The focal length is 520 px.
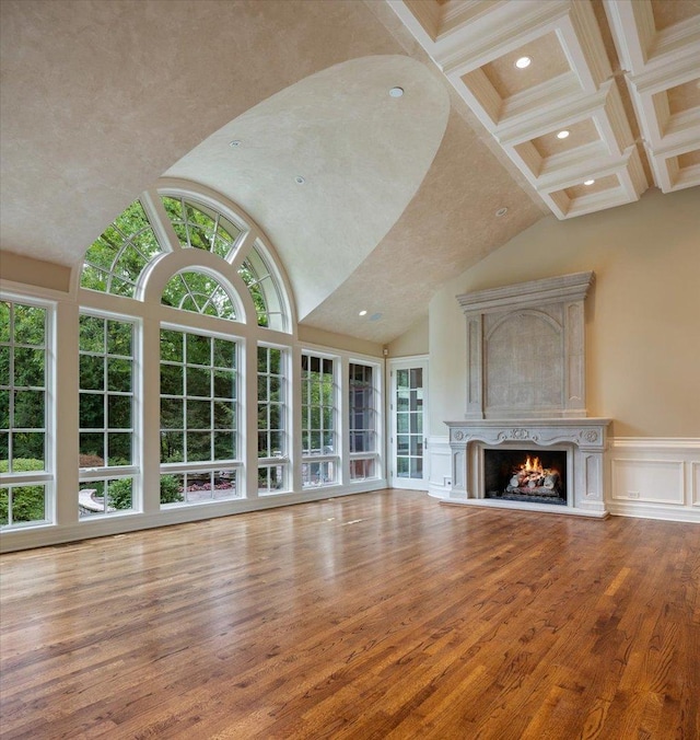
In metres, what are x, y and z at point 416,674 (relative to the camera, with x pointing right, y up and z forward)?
(0.32, -1.49, 2.53)

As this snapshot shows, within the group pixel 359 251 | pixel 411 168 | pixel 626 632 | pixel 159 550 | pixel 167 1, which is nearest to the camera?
pixel 626 632

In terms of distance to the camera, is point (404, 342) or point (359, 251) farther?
point (404, 342)

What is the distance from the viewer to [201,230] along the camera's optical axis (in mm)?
7055

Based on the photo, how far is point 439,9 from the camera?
3.73 m

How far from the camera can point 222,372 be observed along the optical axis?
285 inches

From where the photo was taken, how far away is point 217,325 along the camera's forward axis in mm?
7035

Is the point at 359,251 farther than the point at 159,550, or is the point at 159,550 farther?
the point at 359,251

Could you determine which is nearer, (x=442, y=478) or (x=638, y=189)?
(x=638, y=189)

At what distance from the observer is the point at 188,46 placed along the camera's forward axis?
3.94 metres

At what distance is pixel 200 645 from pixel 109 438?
365 centimetres

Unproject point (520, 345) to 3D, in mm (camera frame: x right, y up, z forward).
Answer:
(2524, 365, 7676)

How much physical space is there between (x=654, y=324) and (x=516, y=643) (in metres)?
5.35

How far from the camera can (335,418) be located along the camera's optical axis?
361 inches

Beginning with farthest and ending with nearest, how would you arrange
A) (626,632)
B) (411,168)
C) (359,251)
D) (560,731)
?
(359,251) > (411,168) > (626,632) > (560,731)

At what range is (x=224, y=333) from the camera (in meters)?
7.14

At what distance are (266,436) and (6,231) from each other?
4229 millimetres

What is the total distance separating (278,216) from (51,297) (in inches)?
126

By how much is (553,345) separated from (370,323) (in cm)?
315

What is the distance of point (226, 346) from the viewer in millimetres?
7328

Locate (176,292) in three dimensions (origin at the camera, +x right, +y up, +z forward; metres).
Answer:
(-2.24, 0.99, 6.67)

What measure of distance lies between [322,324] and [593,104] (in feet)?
16.8

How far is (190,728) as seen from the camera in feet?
6.87
